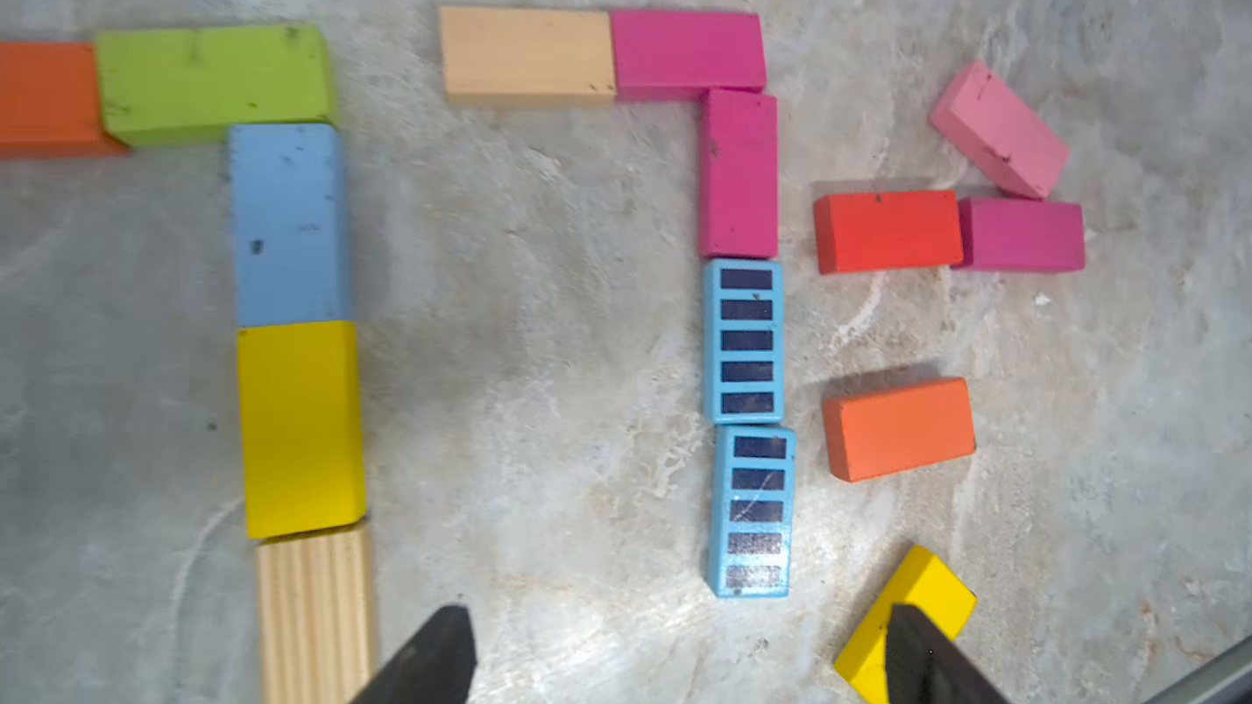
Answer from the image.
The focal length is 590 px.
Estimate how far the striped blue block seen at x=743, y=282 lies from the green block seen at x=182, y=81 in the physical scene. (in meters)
0.193 m

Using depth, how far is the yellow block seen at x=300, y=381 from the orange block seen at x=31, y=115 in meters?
0.105 m

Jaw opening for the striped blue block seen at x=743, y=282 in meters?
0.031 m

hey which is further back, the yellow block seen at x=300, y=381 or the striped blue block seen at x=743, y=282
the striped blue block

